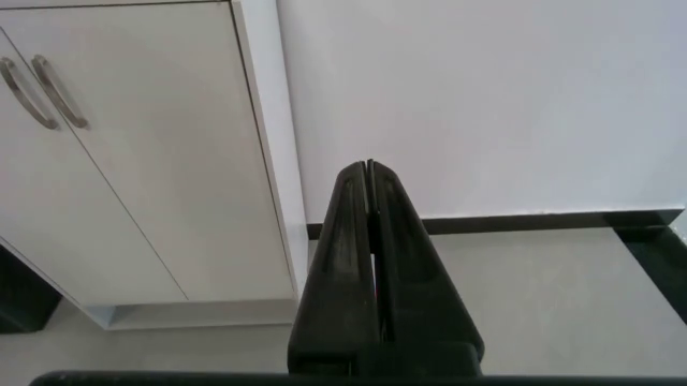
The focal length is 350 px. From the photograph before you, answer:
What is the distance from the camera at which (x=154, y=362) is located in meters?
0.855

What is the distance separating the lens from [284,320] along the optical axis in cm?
92.3

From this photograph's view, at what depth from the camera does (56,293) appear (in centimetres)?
95.0

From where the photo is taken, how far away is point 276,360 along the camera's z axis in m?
0.863

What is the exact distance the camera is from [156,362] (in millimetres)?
855

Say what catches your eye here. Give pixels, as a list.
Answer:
- floor (558,290)
